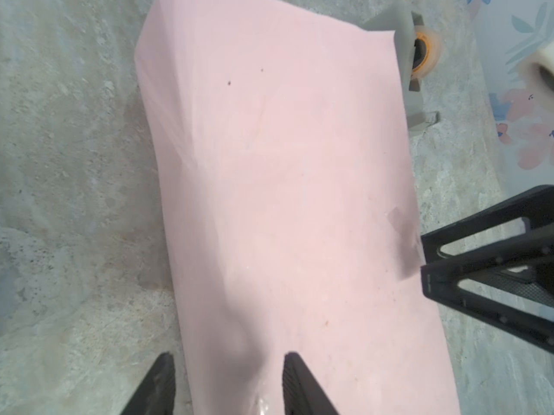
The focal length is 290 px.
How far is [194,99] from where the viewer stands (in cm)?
11.3

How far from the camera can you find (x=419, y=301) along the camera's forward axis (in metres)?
0.194

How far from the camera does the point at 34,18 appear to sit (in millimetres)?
133

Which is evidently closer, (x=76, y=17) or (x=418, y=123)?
(x=76, y=17)

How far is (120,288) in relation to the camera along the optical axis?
14.6cm

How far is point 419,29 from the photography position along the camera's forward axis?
295mm

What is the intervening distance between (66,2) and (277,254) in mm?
173

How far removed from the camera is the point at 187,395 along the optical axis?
6.38 inches

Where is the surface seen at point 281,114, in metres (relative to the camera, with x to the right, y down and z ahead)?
(0.001, -0.040, 0.136)

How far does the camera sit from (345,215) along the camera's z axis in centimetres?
15.7

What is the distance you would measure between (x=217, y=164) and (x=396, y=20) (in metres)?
0.265

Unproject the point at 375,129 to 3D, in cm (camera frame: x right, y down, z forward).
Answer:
(5.7, -4.3, 18.3)

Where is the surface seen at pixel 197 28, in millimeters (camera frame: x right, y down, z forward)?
(-34, -71, 118)

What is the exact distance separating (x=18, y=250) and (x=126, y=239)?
0.048m

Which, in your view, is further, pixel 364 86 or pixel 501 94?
pixel 501 94

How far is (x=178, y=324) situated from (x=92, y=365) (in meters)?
0.046

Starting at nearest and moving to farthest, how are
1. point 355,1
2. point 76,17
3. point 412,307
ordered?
1. point 76,17
2. point 412,307
3. point 355,1

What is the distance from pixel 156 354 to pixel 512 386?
1.658ft

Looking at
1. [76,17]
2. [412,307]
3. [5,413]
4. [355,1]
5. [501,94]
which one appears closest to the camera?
[5,413]

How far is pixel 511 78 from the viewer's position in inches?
23.16

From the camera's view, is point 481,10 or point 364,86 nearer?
point 364,86

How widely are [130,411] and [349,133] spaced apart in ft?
0.488

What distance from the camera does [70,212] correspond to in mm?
134
